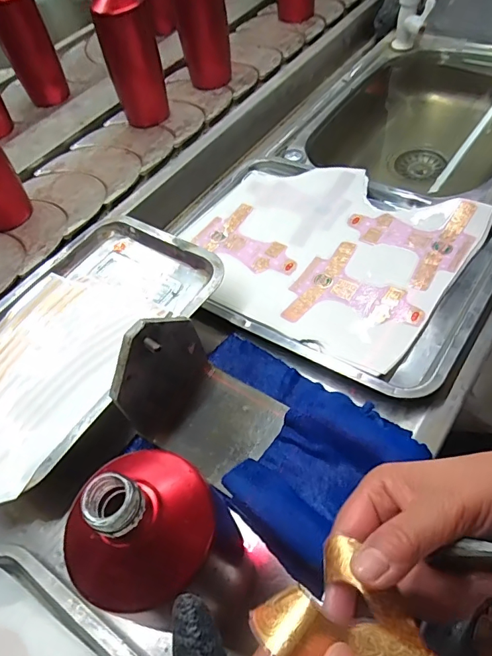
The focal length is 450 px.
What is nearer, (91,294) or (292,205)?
(91,294)

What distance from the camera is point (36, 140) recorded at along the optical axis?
769 mm

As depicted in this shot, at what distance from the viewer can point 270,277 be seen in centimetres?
54.9

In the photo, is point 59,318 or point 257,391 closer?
point 257,391

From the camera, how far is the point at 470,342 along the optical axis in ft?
1.424

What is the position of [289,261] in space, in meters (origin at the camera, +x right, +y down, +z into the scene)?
(0.053, -0.081, 0.557)

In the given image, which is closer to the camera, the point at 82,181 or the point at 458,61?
the point at 82,181

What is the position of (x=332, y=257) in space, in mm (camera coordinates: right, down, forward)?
(106, -85, 553)

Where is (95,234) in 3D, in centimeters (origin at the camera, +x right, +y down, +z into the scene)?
(-18.8, -11.6, 56.7)

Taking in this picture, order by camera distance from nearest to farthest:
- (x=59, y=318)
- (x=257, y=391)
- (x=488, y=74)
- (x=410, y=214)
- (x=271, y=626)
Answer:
(x=271, y=626) → (x=257, y=391) → (x=59, y=318) → (x=410, y=214) → (x=488, y=74)

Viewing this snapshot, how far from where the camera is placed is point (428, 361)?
0.450 metres

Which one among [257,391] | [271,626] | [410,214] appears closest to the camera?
[271,626]

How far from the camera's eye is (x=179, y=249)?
517mm

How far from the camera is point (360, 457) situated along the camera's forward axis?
1.182 ft

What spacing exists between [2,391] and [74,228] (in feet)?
0.867

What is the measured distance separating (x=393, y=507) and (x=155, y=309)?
0.320 m

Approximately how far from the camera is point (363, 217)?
58.4 centimetres

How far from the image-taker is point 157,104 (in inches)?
30.22

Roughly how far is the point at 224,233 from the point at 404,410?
1.068 ft

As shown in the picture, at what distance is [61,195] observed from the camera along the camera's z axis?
2.259 ft

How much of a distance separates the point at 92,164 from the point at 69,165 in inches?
1.54

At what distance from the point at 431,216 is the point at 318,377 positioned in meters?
0.285

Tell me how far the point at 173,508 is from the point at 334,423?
0.182 m
